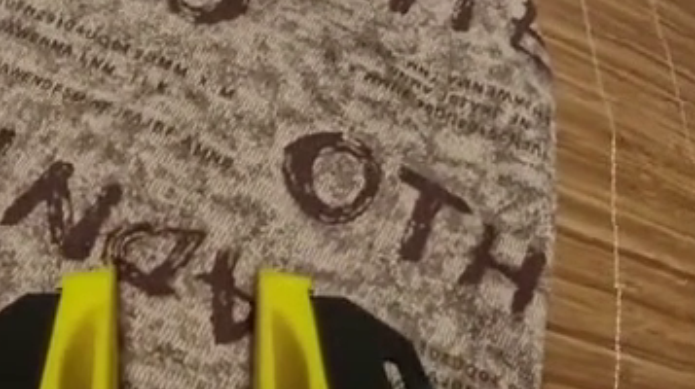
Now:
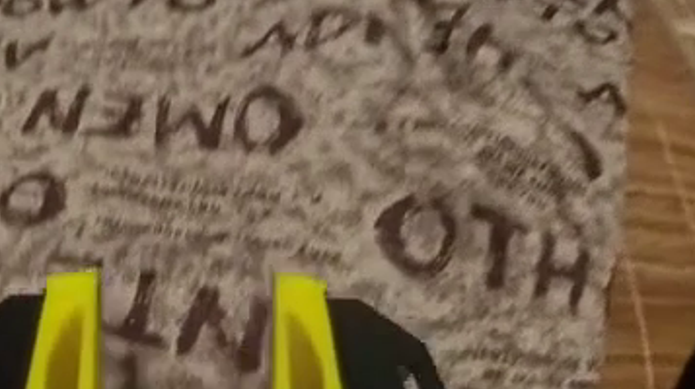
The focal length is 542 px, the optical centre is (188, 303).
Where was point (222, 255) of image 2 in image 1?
[92, 127]
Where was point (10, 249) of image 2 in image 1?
out of view
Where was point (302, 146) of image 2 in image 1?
[235, 32]
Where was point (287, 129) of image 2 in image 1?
[225, 8]
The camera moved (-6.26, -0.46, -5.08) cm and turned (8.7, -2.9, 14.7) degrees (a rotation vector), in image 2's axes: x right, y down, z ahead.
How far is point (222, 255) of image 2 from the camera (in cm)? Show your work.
In image 1: (92, 127)
Lens distortion: small
Corrected for the turn = (92, 127) rotated by (-8.7, 2.9, -14.7) degrees = (93, 240)
Disparity in x = 93 − 222 = -129 px
Pixels from centre = 93 − 188 = -95 px
Depth = (focal length × move right − pixels from centre × move ahead) ÷ disparity = (542 × (-6.26) − (-95) × (-5.08)) ÷ (-129) = (-3392.92 − 482.6) ÷ (-129) = -3875.52 ÷ (-129) = 30.0 cm
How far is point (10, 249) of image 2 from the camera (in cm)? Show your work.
In image 1: out of view, so can't triangulate
Depth ≈ 30.4 cm
